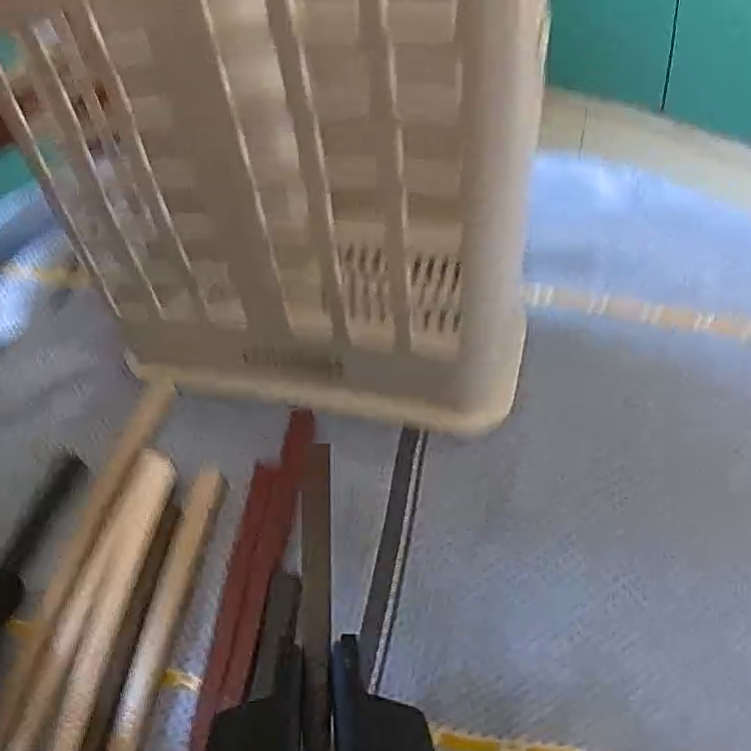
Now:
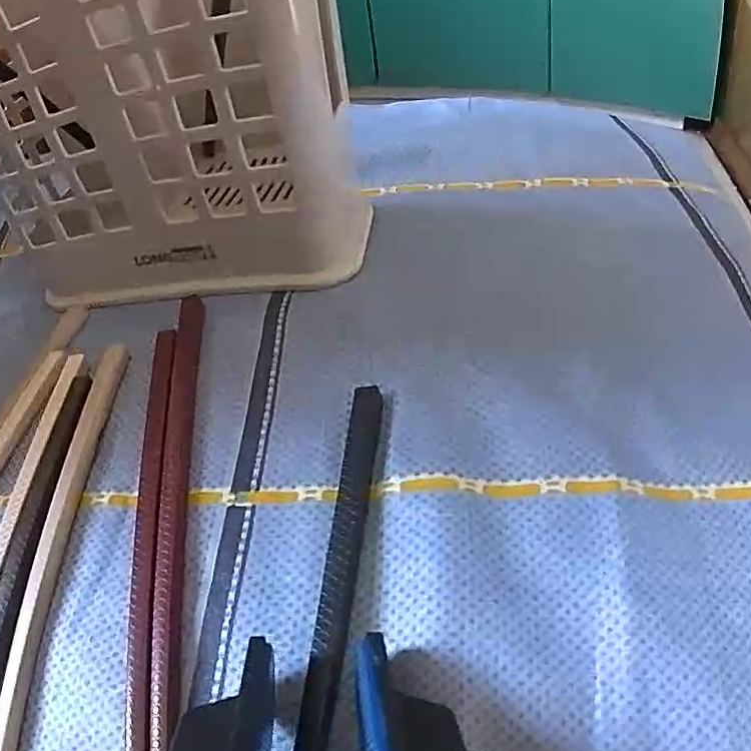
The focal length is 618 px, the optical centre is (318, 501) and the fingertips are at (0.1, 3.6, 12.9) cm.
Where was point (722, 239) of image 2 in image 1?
out of view
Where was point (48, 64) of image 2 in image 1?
[156, 106]
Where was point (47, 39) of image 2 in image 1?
[159, 75]
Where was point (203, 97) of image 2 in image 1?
[367, 186]
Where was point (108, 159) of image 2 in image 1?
[224, 236]
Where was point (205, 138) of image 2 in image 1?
[359, 236]
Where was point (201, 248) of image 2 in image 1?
[327, 360]
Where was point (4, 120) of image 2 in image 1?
[89, 161]
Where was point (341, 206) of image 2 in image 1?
[503, 336]
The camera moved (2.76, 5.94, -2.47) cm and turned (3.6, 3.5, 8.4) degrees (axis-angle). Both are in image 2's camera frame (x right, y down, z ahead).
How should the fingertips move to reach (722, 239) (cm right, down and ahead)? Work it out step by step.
Same point in image 1: out of view, so can't triangulate
Depth by eye ≈ 18.3 cm
Right of the camera ≈ 15.4 cm
Down from the camera ≈ -10.0 cm
From the fingertips = (right, down, depth) - fingertips = (15.4, -10.0, 18.3) - (0.1, 3.6, 12.9) = (15.3, -13.6, 5.4) cm
If I closed now, would that point be between the fingertips? no
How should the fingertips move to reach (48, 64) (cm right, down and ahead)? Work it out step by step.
Same point in image 1: (156, 106)
Lens distortion: too large to triangulate
Depth by eye ≈ 14.0 cm
Right of the camera ≈ -8.3 cm
Down from the camera ≈ -13.3 cm
From the fingertips = (right, down, depth) - fingertips = (-8.3, -13.3, 14.0) - (0.1, 3.6, 12.9) = (-8.4, -16.9, 1.1) cm
If I closed now, would that point be between the fingertips? no
